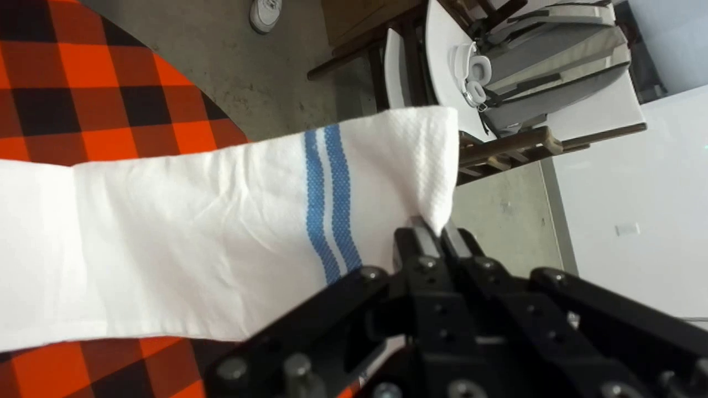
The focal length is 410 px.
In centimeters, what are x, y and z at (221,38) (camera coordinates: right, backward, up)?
(-45.3, -139.6, 55.1)

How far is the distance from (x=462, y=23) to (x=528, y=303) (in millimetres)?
1547

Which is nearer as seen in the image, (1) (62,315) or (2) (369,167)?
(2) (369,167)

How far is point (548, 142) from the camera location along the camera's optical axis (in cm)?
111.1

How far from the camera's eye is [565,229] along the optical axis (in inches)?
117.27

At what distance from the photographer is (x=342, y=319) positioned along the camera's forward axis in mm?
101

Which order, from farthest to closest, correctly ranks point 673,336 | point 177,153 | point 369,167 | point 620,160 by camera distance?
point 620,160 → point 177,153 → point 369,167 → point 673,336

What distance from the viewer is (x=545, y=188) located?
304.7 cm

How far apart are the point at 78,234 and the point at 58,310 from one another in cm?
5.9

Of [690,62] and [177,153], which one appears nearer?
[177,153]

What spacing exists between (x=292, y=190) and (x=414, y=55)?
122.3 centimetres

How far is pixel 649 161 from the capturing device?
2.67 m

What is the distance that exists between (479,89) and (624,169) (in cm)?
190.7

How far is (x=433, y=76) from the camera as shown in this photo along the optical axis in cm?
119.3

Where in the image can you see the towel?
[193, 237]

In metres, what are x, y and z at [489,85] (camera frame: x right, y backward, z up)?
(0.538, -1.609, 0.451)

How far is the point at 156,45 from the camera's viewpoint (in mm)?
1232

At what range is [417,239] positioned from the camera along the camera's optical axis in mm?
149
